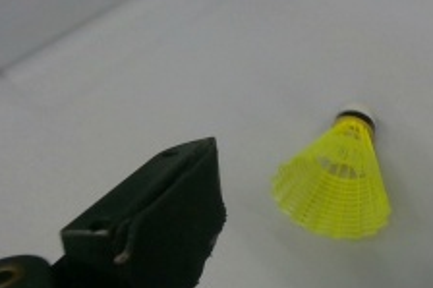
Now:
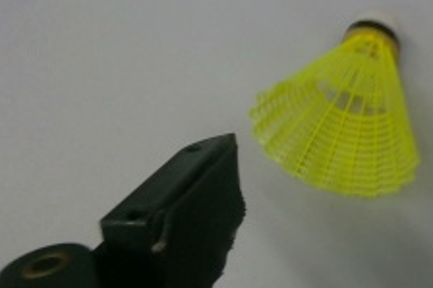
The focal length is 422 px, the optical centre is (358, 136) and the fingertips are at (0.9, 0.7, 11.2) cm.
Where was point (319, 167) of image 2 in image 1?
[317, 217]
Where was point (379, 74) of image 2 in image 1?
[360, 149]
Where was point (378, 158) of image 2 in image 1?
[360, 210]
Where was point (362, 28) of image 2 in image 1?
[347, 116]
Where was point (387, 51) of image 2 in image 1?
[365, 132]
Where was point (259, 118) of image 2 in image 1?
[277, 182]
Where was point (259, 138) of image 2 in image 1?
[275, 196]
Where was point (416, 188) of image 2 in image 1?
[390, 232]
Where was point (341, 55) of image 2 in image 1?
[332, 136]
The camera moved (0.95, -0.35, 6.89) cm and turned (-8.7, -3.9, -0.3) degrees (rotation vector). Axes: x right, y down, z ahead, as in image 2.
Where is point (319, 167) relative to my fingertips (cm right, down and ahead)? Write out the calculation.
Match in image 1: (317, 217)
Lens distortion: small
Without the rotation = (317, 217) rotated by (8.7, 3.9, 0.3) degrees = (346, 152)
Parallax in x = 346 − 319 = 27 px
Pixels from centre = 346 − 358 = -12 px
Depth = (focal length × move right − pixels from centre × move ahead) / parallax = (422 × 0.95 − (-12) × 6.89) / 27 = (400.9 − (-82.68)) / 27 = 483.58 / 27 = 17.9 cm
Right of the camera = (x − centre x) × depth / focal length = (319 − 358) × 17.9 / 422 = -1.7 cm
Down from the camera = (y − centre y) × depth / focal length = (167 − 136) × 17.9 / 422 = 1.3 cm
Offset = (right, down, depth) − fingertips = (-1.7, 1.3, 17.9) − (0.9, 0.7, 11.2) = (-2.6, 0.6, 6.7) cm
Would the fingertips close on that exact spot? no
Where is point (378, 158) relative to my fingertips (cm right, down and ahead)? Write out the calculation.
Match in image 1: (360, 210)
Lens distortion: small, but the shift is too small to rely on once the turn is undone
Depth by eye ≈ 18.0 cm
Right of the camera = (x − centre x) × depth / focal length = (378 − 358) × 18.0 / 422 = 0.9 cm
Down from the camera = (y − centre y) × depth / focal length = (158 − 136) × 18.0 / 422 = 0.9 cm
Offset = (right, down, depth) − fingertips = (0.9, 0.9, 18.0) − (0.9, 0.7, 11.2) = (0.0, 0.2, 6.8) cm
Would the fingertips close on that exact spot? no
